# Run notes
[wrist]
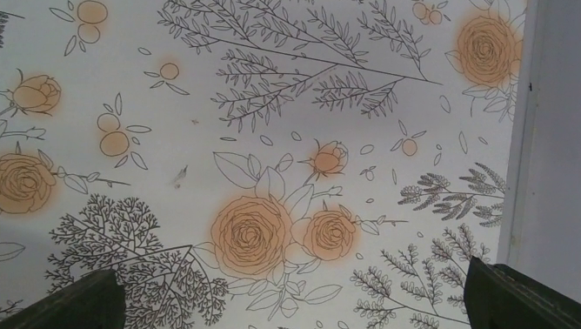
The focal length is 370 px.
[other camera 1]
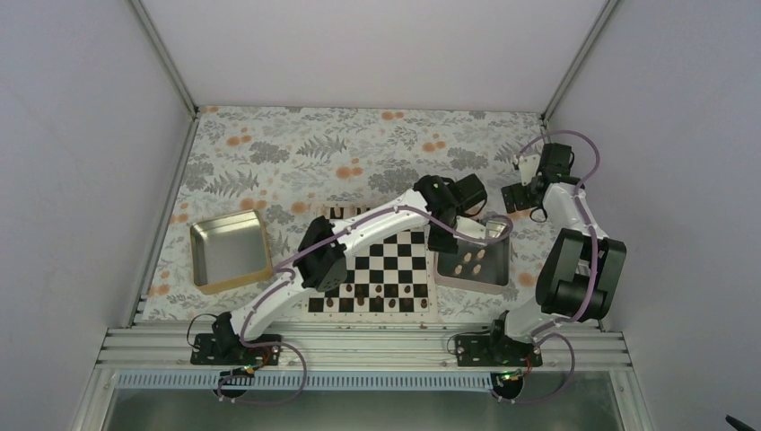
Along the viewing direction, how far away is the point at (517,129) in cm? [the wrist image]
Somewhere near 22.5 centimeters.
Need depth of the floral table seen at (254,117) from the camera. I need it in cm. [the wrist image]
18.7 centimeters or so.
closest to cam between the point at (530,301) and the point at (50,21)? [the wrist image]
The point at (530,301) is closest.
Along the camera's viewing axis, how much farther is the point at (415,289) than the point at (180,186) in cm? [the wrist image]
About 2.8 centimeters further away.
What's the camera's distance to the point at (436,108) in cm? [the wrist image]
Roughly 21.0 centimeters.
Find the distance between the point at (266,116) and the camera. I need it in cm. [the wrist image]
Maybe 18.9 centimeters.
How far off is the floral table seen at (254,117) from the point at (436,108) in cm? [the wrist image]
Close to 10.4 centimeters.
